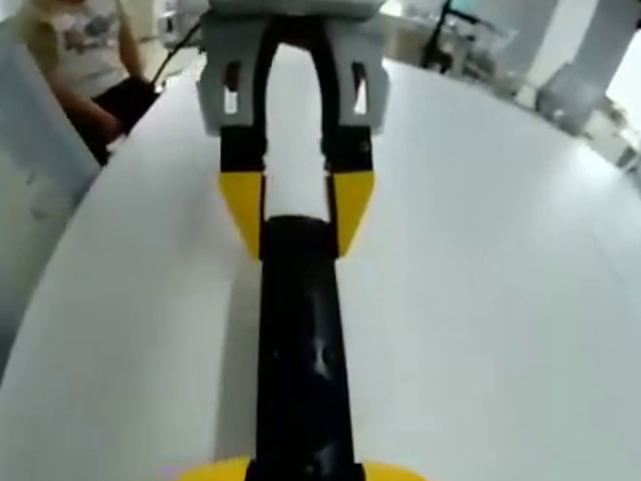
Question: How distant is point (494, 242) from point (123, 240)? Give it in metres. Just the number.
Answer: 0.307

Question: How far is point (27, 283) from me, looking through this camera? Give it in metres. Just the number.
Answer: 0.214

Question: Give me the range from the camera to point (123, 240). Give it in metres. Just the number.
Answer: 0.208

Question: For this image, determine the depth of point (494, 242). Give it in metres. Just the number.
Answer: 0.285

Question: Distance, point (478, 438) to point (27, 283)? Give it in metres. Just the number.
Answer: 0.369

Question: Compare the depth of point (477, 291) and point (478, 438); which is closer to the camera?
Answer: point (478, 438)

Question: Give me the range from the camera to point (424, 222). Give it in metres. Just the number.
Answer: 0.278

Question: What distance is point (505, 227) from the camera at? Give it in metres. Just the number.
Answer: 0.306

